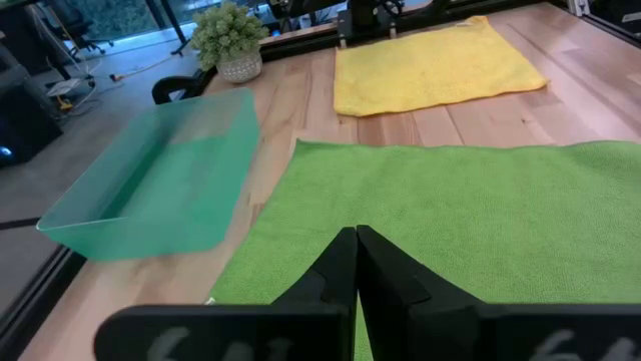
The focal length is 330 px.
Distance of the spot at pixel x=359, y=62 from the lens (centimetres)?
61.6
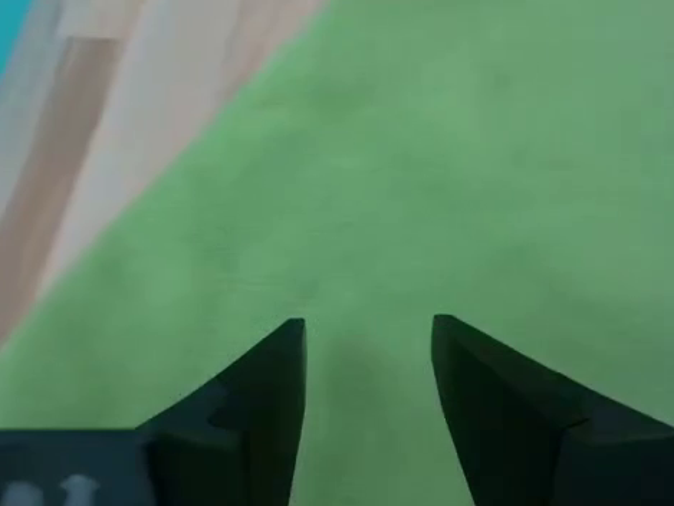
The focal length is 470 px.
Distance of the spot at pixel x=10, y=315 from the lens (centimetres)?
15.6
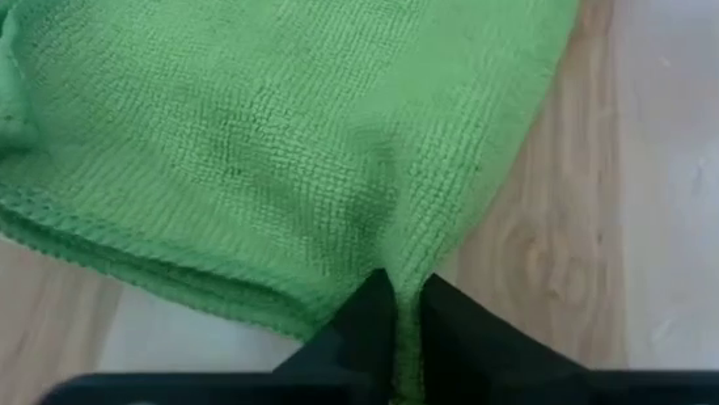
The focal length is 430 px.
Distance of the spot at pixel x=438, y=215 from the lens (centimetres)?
10.0
